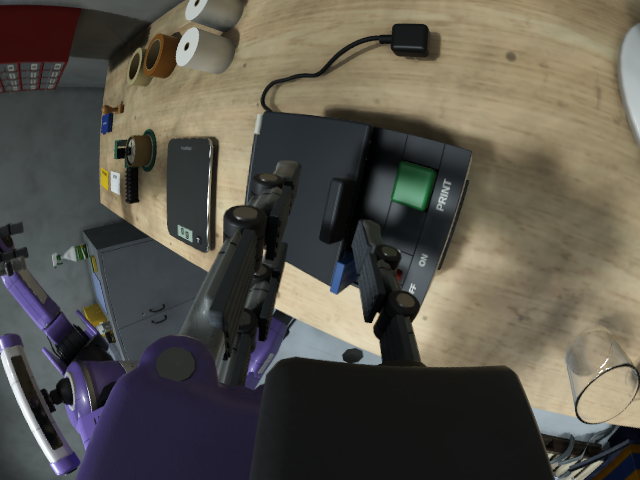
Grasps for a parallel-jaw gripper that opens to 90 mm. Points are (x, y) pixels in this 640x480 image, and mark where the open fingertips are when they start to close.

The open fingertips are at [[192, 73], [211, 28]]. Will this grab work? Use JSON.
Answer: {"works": true}

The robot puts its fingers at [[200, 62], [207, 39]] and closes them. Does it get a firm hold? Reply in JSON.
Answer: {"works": false, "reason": "too_narrow"}

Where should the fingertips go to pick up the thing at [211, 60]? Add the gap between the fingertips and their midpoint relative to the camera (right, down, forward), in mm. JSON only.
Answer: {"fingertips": [[192, 73], [210, 27]], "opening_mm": 90, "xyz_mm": [-204, -326, 364]}

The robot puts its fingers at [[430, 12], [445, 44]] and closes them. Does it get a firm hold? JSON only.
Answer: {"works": false, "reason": "slips"}

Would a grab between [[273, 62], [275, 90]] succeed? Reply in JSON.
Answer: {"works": false, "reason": "finger_hits_object"}

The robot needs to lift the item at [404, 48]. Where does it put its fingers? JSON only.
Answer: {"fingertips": [[368, 33], [371, 66]]}

